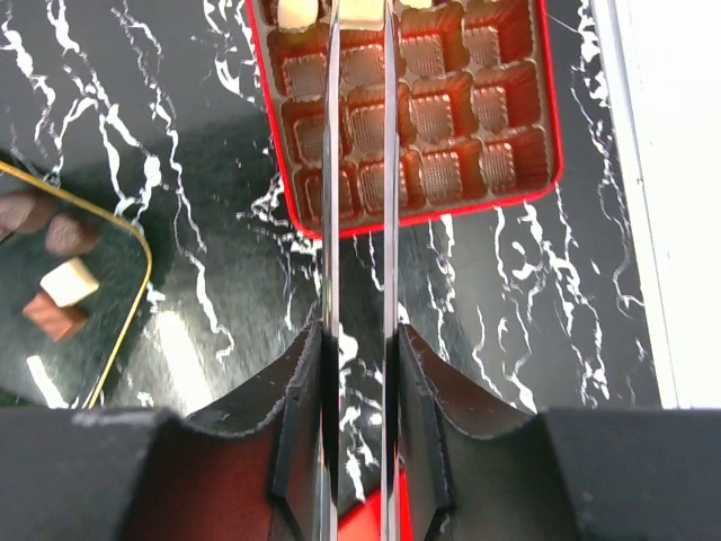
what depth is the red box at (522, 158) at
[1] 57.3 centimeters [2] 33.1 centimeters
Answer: [2] 33.1 centimeters
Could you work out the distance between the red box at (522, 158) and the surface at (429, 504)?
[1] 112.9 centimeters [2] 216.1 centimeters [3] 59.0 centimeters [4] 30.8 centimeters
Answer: [4] 30.8 centimeters
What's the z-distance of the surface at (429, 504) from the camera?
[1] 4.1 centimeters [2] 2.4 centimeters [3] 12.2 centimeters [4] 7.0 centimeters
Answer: [4] 7.0 centimeters
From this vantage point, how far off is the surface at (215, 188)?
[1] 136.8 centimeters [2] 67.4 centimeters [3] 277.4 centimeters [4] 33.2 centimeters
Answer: [4] 33.2 centimeters
